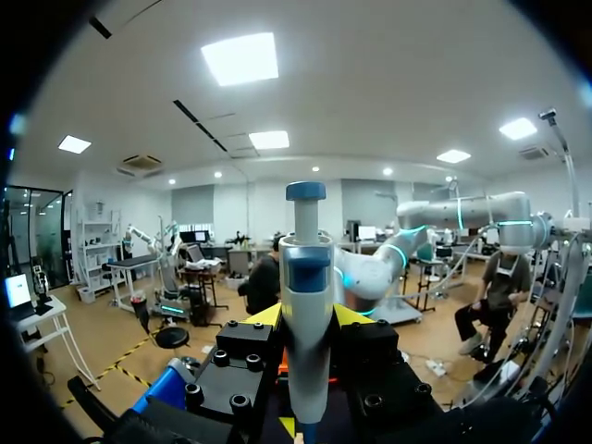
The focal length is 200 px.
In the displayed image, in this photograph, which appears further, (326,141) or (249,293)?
(326,141)

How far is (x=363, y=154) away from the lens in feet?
12.129

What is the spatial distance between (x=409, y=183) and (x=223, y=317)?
6142 millimetres

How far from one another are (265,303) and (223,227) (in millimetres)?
3817

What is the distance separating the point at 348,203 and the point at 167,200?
5.645m

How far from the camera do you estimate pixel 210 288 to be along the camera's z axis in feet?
10.950

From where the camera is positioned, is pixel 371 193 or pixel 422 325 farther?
pixel 371 193

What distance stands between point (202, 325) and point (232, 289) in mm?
1548

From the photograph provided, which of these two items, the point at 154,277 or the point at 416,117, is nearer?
the point at 416,117

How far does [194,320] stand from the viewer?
2058 mm

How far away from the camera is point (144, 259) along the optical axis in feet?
8.224

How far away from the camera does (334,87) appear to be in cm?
162.8

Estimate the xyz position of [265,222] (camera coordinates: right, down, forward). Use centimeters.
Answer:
(-107.2, -23.9, 512.6)

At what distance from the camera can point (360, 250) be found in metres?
5.019

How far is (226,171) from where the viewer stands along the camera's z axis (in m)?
4.119

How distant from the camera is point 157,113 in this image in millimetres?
1504

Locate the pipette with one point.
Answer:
(305, 278)

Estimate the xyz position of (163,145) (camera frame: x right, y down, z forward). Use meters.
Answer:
(-2.334, -1.410, 2.368)
